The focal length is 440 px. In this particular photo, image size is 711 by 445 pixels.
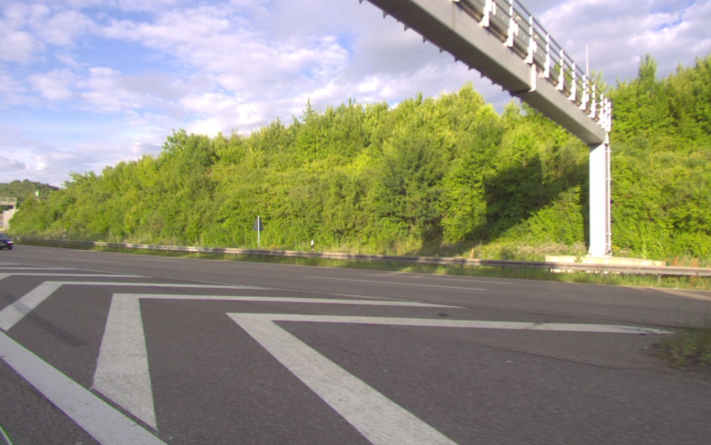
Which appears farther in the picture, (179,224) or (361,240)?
(179,224)

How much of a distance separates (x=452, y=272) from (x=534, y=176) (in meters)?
8.80

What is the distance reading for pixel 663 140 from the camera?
29.9 metres

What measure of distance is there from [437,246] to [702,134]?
64.0 ft

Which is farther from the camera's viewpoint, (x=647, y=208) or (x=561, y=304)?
(x=647, y=208)

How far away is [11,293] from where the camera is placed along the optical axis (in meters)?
10.6

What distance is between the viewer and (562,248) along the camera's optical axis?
23.0m

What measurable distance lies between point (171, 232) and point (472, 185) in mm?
27902

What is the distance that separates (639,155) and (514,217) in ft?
24.7

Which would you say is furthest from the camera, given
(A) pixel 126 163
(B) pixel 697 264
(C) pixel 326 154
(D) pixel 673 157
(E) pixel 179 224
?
(A) pixel 126 163

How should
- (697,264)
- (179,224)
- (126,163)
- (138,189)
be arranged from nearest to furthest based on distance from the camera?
(697,264) < (179,224) < (138,189) < (126,163)

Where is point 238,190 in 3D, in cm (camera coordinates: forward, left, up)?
(3703, 988, 263)

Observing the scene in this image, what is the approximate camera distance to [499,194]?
26994mm

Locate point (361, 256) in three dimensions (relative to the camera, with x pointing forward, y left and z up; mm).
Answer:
(28296, -366, -2092)

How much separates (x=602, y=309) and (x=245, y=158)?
45323mm

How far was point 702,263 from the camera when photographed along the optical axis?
759 inches

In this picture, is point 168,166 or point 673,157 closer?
point 673,157

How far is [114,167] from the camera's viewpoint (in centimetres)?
7289

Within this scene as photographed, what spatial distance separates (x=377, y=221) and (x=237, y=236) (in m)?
12.2

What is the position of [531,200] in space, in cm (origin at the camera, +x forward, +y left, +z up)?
(2545, -1023, 126)

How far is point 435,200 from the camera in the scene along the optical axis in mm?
28160

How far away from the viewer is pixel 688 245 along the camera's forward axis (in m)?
20.6

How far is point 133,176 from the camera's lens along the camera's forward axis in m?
65.0
